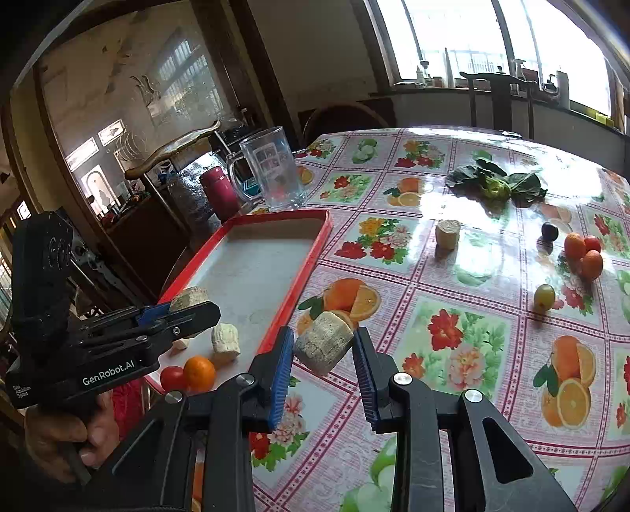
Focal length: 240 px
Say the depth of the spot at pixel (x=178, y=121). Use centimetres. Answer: 119.6 cm
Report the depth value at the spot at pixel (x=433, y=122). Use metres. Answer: 1.218 m
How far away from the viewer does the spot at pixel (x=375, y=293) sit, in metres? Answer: 0.247 m
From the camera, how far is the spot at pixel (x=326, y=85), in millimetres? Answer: 1404 mm
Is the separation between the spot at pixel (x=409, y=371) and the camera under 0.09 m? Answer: no
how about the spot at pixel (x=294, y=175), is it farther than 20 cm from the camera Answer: yes
